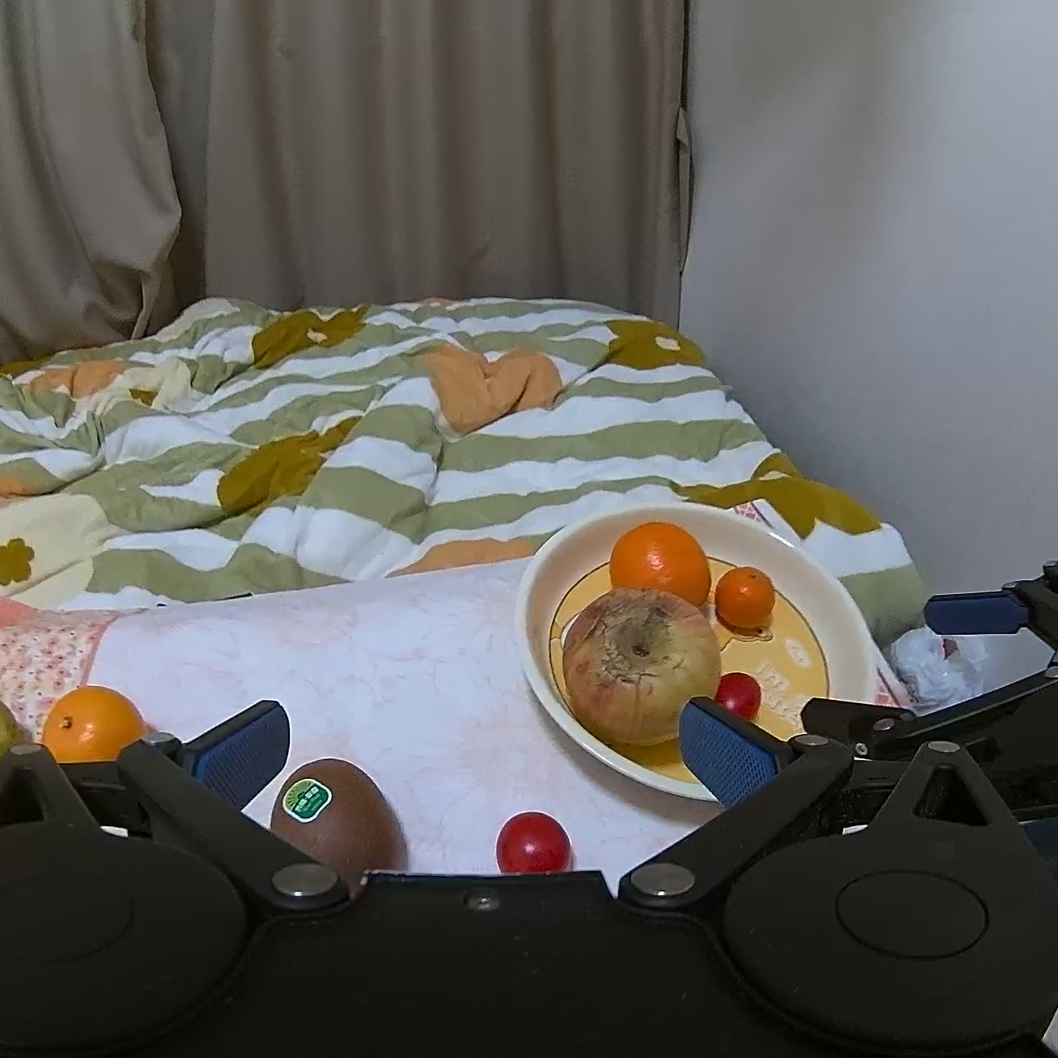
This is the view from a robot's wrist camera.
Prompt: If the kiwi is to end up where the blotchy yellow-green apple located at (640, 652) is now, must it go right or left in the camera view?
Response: Right

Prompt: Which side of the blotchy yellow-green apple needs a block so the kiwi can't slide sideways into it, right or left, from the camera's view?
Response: Left

